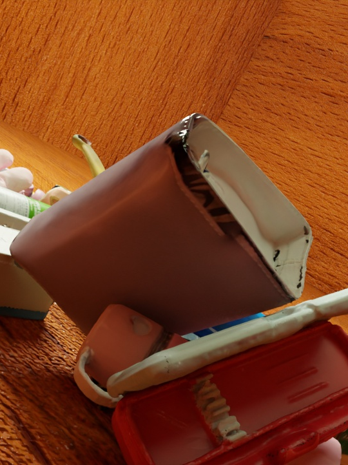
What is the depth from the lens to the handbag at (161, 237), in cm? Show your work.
Opposite edges: (71, 319), (274, 185)
Physical span across the line of sight ≈ 19.4 cm
Apparent span = sqrt((274 - 71)^2 + (319 - 185)^2) = 243 px
Focal length ≈ 590 px
Depth = focal length * physical span / apparent span = 590 * 19.4 / 243 = 47.1 cm
